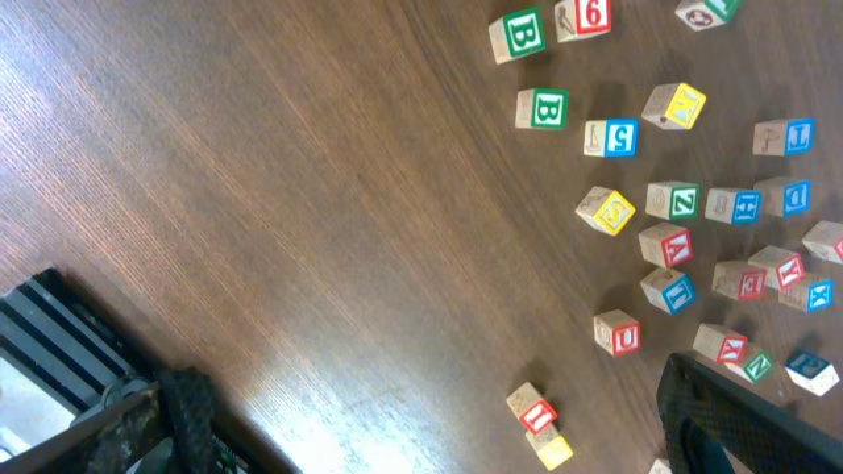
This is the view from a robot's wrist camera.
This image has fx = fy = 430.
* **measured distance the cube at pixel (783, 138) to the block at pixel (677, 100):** 0.125 m
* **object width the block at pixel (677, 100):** 0.043 m
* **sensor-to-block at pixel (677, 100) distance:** 0.359 m
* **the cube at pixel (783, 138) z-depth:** 0.392 m
